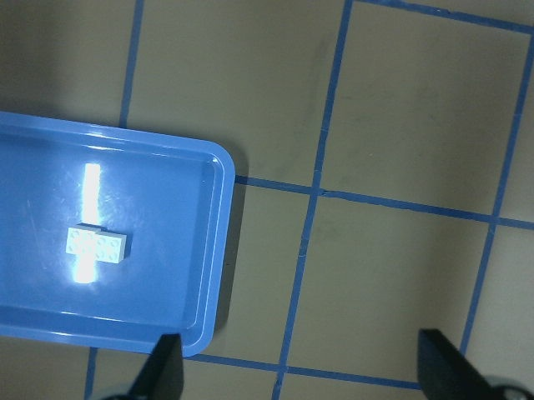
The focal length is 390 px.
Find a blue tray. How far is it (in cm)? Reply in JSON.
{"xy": [156, 189], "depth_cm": 47.7}
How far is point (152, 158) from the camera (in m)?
0.47
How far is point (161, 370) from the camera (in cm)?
11.9
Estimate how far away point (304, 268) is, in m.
0.50
